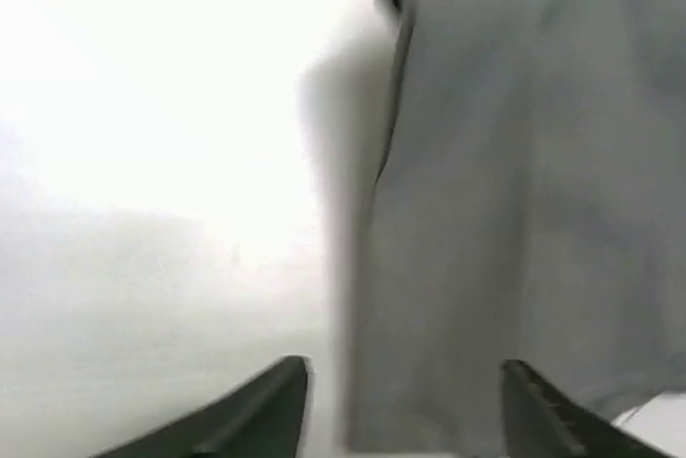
- how far ahead of the gripper tips is the clothing located at [612, 196] along its axis
- 12.7 cm
- Which way is the clothing located at [612, 196] from the gripper, left or right?
- Right
